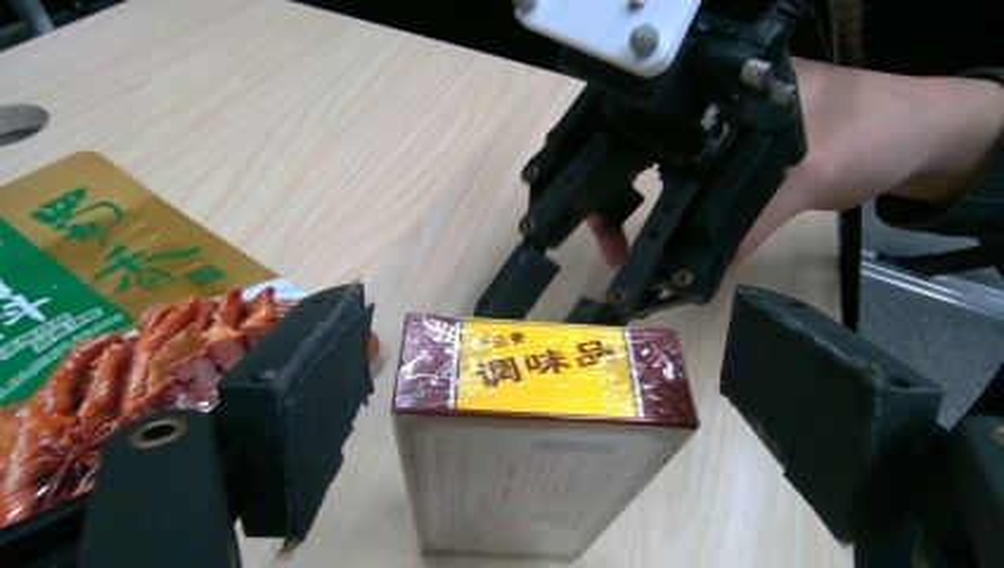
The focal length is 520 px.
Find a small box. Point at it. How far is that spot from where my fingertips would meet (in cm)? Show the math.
Where the fingertips would meet: at (545, 318), depth ≈ 11.4 cm
Small box: at (545, 415), depth ≈ 10.7 cm
Forward = object depth - fingertip depth = 10.7 - 11.4 = -0.7 cm
Right of the fingertips ≈ -0.1 cm
Down from the fingertips ≈ 2.0 cm
Total distance = √(forward² + right² + down²) = √((-0.7)² + (-0.1)² + 2.0²) = 2.1 cm
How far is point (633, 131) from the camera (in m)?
0.175
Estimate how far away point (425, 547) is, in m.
0.182
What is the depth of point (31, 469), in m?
0.184
